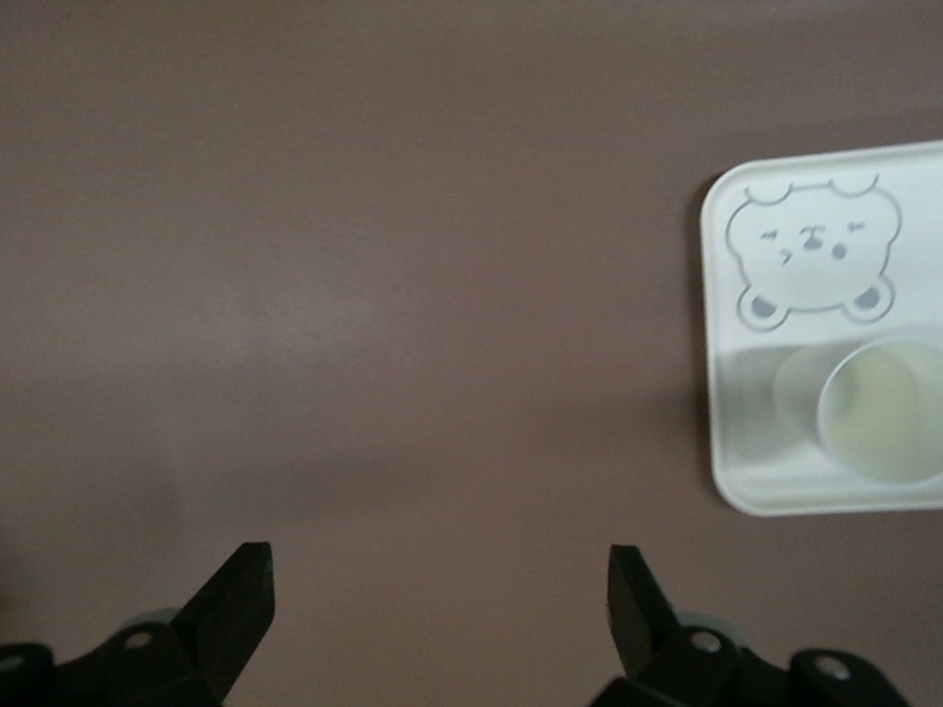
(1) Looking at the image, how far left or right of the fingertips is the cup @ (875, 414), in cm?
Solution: About 26.4 centimetres right.
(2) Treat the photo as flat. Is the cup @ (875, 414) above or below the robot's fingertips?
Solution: In the photo, the cup @ (875, 414) is above the robot's fingertips.
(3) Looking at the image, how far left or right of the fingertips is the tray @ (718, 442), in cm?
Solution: About 16.6 centimetres right.
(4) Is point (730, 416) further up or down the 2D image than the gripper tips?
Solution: Point (730, 416) is further up in the 2D image.
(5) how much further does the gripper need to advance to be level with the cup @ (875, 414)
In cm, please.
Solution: 19.7 centimetres from the fingertips.
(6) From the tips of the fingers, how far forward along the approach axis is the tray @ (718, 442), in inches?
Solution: Around 8.0 inches forward.
